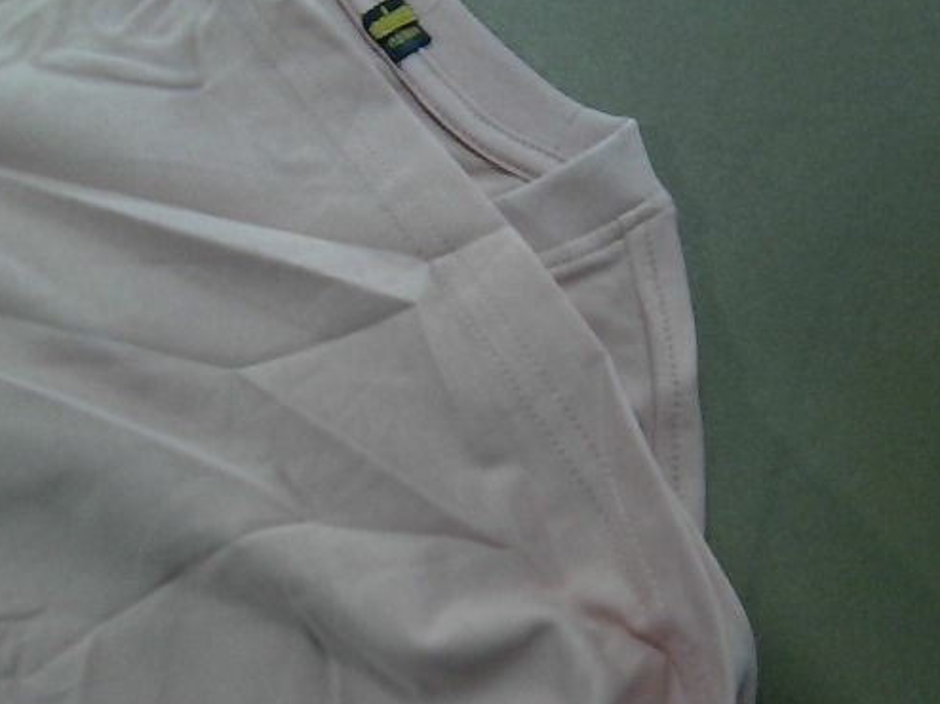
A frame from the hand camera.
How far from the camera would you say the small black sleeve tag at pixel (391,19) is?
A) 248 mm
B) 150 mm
A
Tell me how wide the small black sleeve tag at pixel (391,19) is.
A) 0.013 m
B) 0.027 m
A
